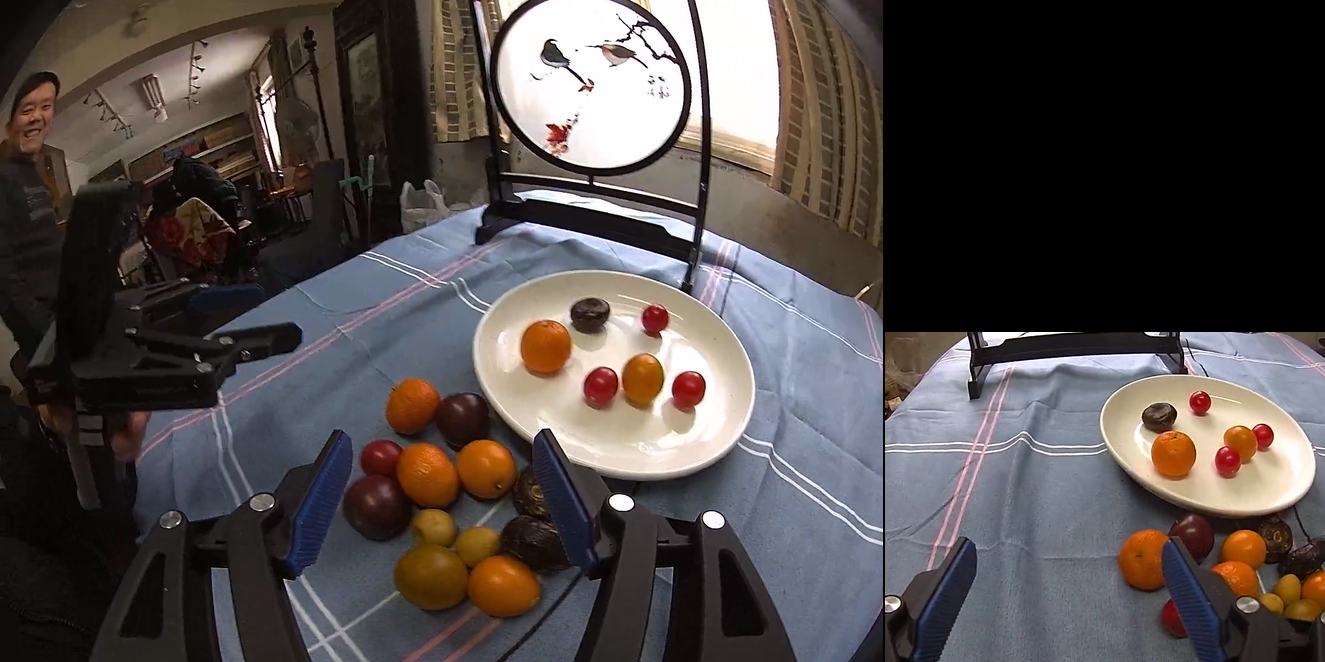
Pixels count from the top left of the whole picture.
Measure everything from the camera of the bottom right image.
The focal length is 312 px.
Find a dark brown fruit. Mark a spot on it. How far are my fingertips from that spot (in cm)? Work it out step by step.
Where the fingertips would meet: at (1067, 544), depth ≈ 13.1 cm
Dark brown fruit: at (1159, 416), depth ≈ 35.0 cm
Forward = object depth − fingertip depth = 35.0 − 13.1 = 21.9 cm
Right of the fingertips ≈ 10.7 cm
Down from the fingertips ≈ -8.9 cm
Total distance = √(forward² + right² + down²) = √(21.9² + 10.7² + (-8.9)²) = 25.9 cm
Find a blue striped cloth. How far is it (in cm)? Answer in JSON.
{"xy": [997, 495], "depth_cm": 30.0}
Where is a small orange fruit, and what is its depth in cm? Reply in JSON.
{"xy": [1240, 443], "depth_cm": 29.8}
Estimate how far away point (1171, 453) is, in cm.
28.4
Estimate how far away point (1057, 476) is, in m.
0.321
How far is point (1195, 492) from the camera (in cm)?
28.3
